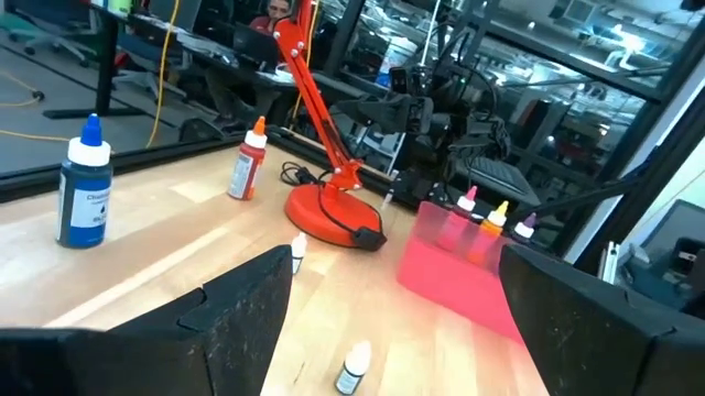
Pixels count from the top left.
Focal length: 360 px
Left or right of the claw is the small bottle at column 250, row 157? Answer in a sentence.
To reach the small bottle at column 250, row 157, the hand has to go left.
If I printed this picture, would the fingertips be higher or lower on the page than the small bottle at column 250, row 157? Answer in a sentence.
The fingertips are lower in the picture.
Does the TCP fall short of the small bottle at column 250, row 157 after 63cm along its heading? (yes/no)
no
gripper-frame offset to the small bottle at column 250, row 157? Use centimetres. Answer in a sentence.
Using the gripper's own axes, the move from the fingertips to the small bottle at column 250, row 157 is 15.4cm left, 5.3cm down and 37.6cm forward.
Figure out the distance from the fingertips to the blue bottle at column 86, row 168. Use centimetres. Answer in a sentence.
The blue bottle at column 86, row 168 sits 29.6cm from the gripper's fingertips.
